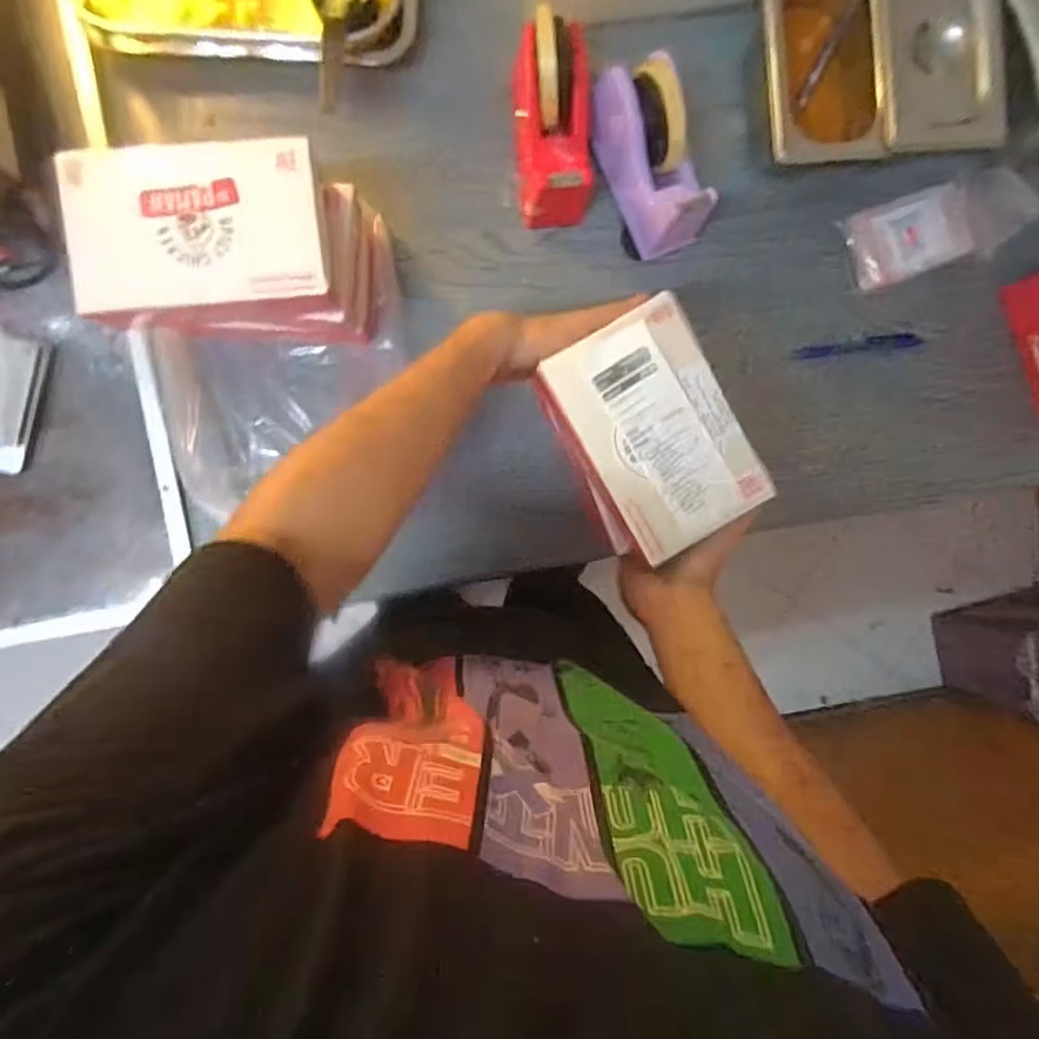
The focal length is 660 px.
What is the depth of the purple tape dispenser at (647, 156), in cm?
61.2
